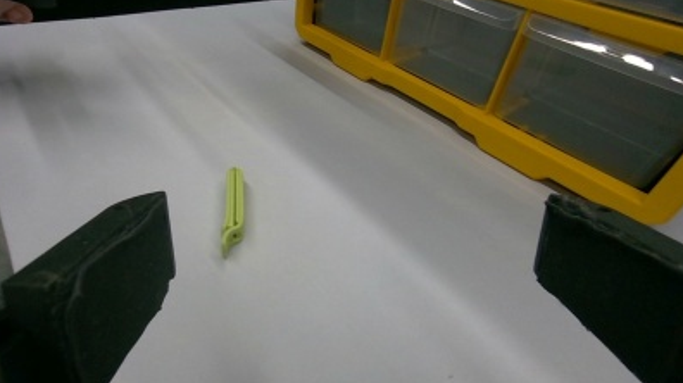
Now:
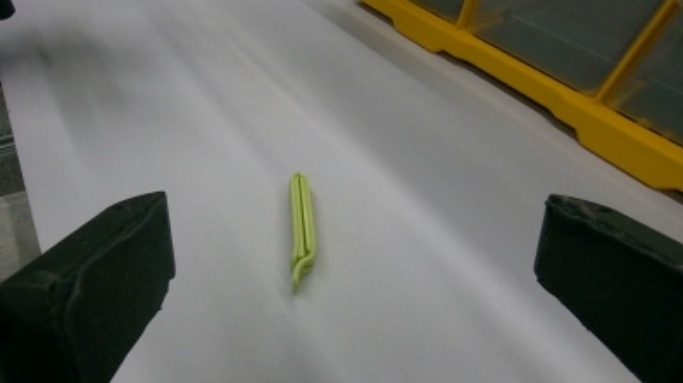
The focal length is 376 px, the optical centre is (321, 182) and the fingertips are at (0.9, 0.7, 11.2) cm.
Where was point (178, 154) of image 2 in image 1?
[134, 159]
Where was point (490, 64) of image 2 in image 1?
[408, 88]
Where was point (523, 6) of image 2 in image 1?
[438, 43]
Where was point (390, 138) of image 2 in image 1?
[319, 145]
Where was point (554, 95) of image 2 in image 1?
[456, 109]
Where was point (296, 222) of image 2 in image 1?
[228, 201]
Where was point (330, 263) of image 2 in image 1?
[258, 236]
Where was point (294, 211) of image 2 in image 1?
[227, 194]
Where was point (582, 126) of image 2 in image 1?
[478, 133]
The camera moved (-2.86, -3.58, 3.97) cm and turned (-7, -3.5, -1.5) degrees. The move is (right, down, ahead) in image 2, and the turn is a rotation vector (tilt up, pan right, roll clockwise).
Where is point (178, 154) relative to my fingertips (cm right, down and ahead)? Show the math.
Same point in image 1: (134, 159)
Lens distortion: small
With the camera's turn undone = (134, 159) rotated by (7, 3.5, 1.5) degrees = (160, 109)
Disparity in y = 109 − 154 = -45 px
Pixels from centre = 109 − 182 = -73 px
Depth = (focal length × move down − pixels from centre × move ahead) / disparity = (376 × (-3.58) − (-73) × 3.97) / (-45) = (-1346.08 − (-289.81)) / (-45) = -1056.27 / (-45) = 23.5 cm
Right of the camera = (x − centre x) × depth / focal length = (178 − 321) × 23.5 / 376 = -8.9 cm
Down from the camera = (y − centre y) × depth / focal length = (154 − 182) × 23.5 / 376 = -1.8 cm
From the fingertips = (right, down, depth) − fingertips = (-8.9, -1.8, 23.5) − (0.9, 0.7, 11.2) = (-9.8, -2.5, 12.3) cm
Is that point where the fingertips would close? no
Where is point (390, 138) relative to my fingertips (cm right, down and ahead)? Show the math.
Same point in image 1: (319, 145)
Lens distortion: small
With the camera's turn undone = (319, 145) rotated by (7, 3.5, 1.5) degrees = (344, 98)
Disparity in x = 344 − 390 = -46 px
Pixels from centre = 344 − 321 = 23 px
Depth = (focal length × move right − pixels from centre × move ahead) / disparity = (376 × (-2.86) − 23 × 3.97) / (-46) = (-1075.36 − 91.31) / (-46) = -1166.67 / (-46) = 25.4 cm
Right of the camera = (x − centre x) × depth / focal length = (390 − 321) × 25.4 / 376 = 4.7 cm
Down from the camera = (y − centre y) × depth / focal length = (138 − 182) × 25.4 / 376 = -3.0 cm
From the fingertips = (right, down, depth) − fingertips = (4.7, -3.0, 25.4) − (0.9, 0.7, 11.2) = (3.8, -3.7, 14.2) cm
Is that point where the fingertips would close? no
